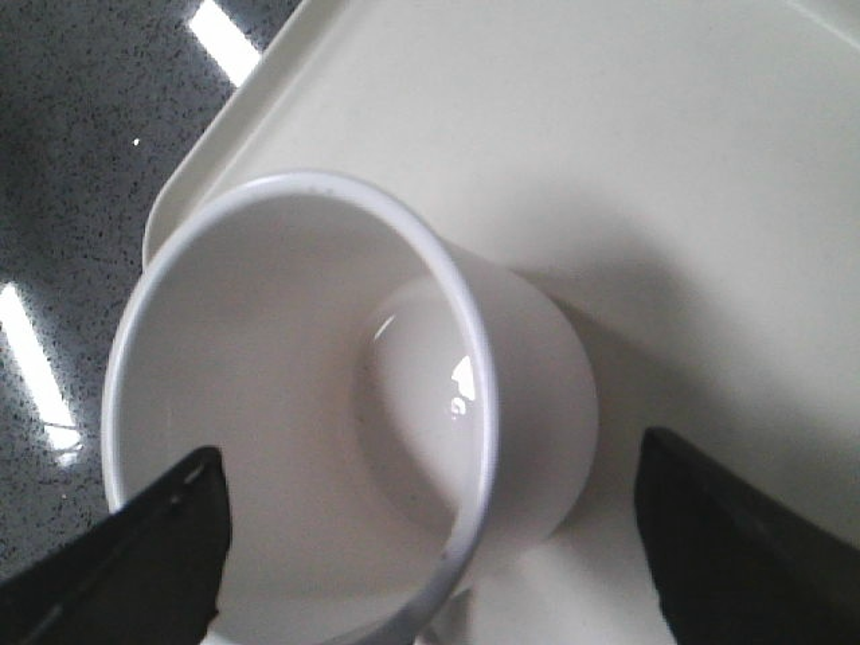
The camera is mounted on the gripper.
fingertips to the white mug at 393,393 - 0.10 m
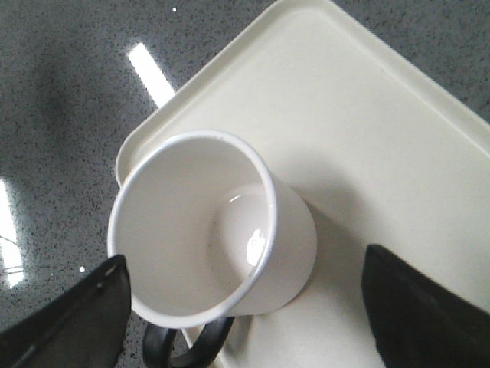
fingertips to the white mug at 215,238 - 0.15 m
